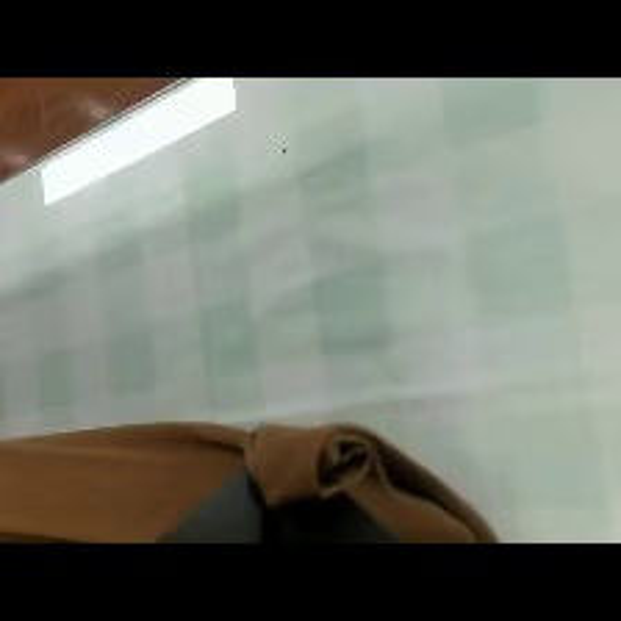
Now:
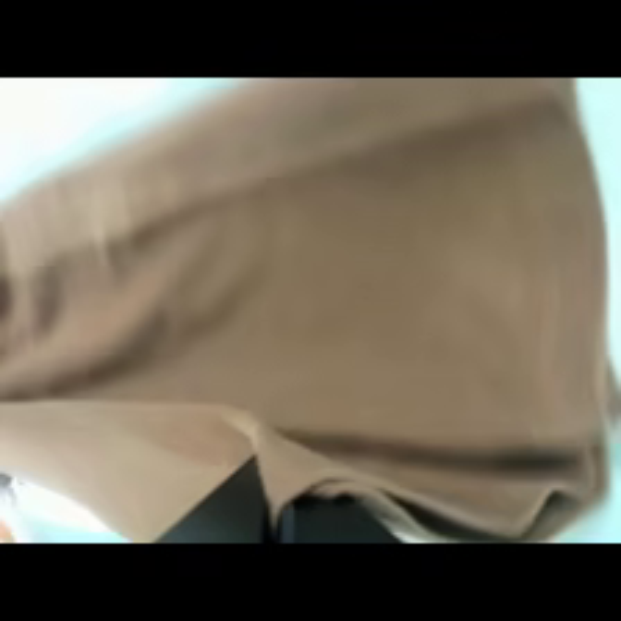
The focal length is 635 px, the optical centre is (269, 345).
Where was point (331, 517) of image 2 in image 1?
on the gripper
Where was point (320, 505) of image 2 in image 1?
on the gripper
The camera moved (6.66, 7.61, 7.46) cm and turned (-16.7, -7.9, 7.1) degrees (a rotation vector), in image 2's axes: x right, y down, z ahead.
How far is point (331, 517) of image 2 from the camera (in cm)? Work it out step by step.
Same point in image 1: it moves with the camera, so can't triangulate
Estimated depth ~ 14.3 cm
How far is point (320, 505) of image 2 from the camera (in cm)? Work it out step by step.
Same point in image 1: it moves with the camera, so can't triangulate
Estimated depth ~ 14.9 cm
